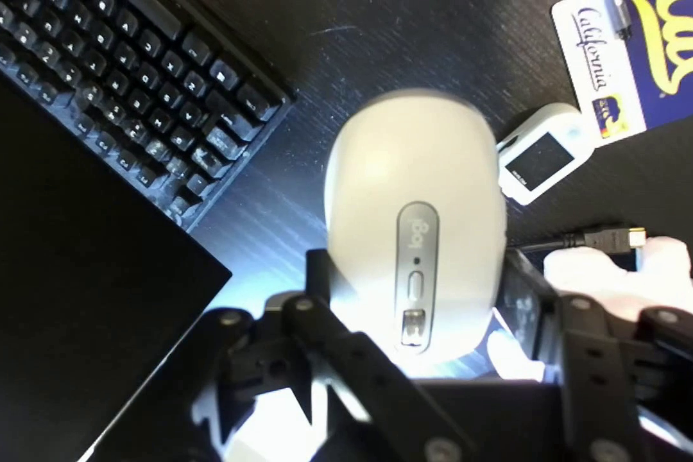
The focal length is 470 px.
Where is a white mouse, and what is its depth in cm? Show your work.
Location: (413, 199)
Opposite edges: (406, 90), (425, 359)
Size in pixels = sqrt((425 - 406)^2 + (359 - 90)^2) = 270 px
Actual size ≈ 9.0 cm
Depth = focal length * actual size / size in pixels = 470 * 9.0 / 270 = 15.7 cm
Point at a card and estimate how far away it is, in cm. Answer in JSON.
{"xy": [656, 77], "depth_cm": 27.8}
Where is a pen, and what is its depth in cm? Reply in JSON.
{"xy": [624, 31], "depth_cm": 27.0}
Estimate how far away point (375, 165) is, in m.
0.145
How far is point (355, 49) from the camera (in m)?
0.314
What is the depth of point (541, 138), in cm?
27.9
